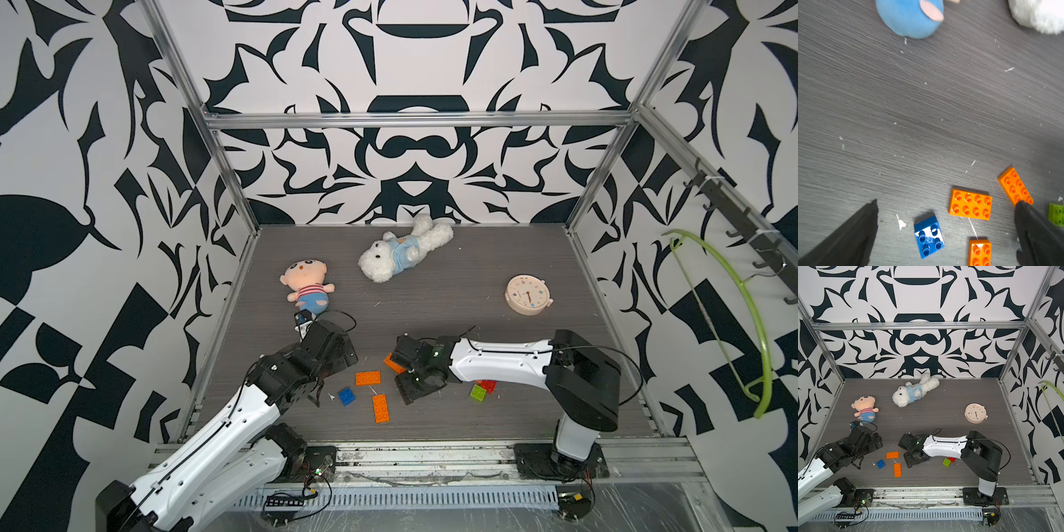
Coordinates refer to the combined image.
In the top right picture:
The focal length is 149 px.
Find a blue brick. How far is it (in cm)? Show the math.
Position in the image: (929, 239)
Opposite edges: (916, 240), (941, 232)
Apparent size = sqrt((941 - 916)**2 + (240 - 232)**2) = 26 px
True size ~ 3.2 cm
Distance from the camera = focal length * true size / apparent size = 149 * 3.2 / 26 = 18.3 cm
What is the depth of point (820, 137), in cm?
18.3
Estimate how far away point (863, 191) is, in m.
0.188
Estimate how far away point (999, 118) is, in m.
0.256
